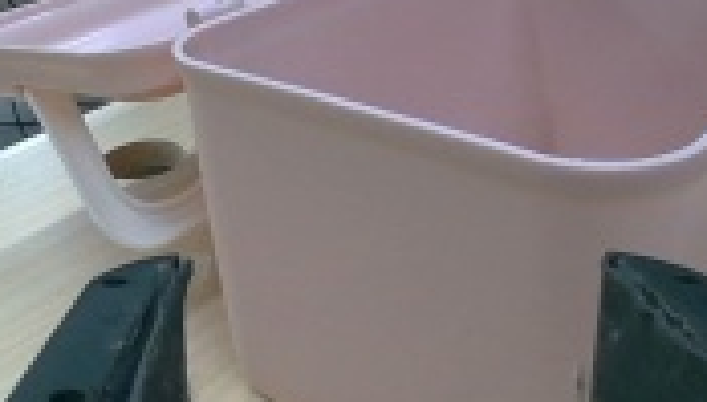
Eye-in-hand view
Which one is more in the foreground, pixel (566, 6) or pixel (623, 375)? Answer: pixel (623, 375)
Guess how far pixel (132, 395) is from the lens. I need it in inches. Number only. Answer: 3.1
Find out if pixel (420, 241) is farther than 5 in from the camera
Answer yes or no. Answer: Yes.
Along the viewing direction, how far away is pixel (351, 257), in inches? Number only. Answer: 9.4
